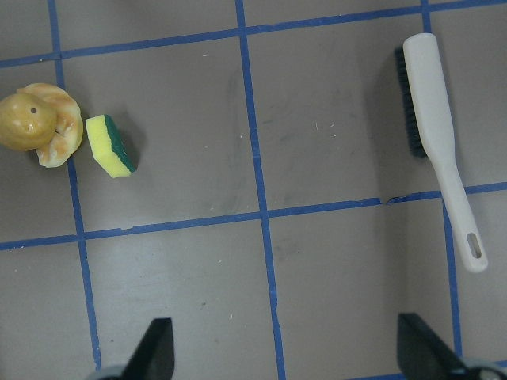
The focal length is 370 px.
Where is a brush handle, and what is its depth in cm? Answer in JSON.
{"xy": [467, 239], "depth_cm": 40.8}
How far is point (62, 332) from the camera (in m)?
0.495
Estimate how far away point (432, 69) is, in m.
0.425
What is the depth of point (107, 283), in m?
0.491
